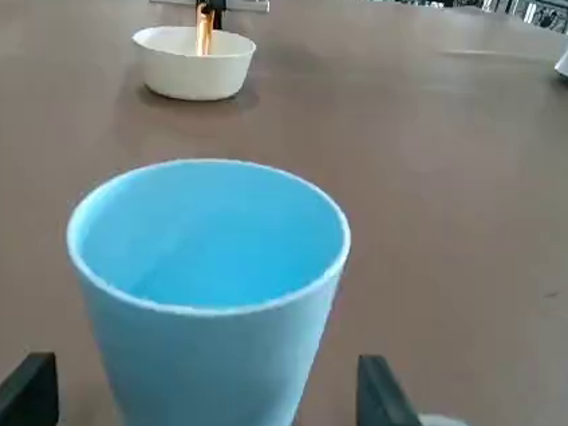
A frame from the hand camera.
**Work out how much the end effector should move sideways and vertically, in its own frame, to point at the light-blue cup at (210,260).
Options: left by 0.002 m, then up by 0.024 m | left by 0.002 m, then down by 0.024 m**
left by 0.002 m, then up by 0.024 m

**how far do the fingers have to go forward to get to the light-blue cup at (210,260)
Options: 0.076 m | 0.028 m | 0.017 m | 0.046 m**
0.028 m

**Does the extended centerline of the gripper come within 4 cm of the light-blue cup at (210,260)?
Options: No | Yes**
Yes

